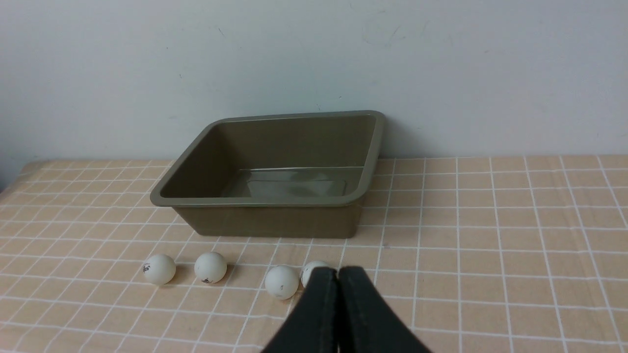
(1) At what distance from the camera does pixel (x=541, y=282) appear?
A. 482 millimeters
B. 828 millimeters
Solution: A. 482 millimeters
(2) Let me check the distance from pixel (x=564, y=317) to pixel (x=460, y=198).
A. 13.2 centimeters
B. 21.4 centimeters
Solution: B. 21.4 centimeters
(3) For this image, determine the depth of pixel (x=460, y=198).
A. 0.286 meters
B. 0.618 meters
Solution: B. 0.618 meters
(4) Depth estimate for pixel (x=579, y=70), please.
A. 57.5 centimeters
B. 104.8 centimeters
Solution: A. 57.5 centimeters
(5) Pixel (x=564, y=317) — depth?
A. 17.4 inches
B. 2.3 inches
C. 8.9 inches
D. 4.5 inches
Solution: A. 17.4 inches
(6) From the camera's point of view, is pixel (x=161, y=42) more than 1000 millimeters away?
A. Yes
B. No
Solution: B. No
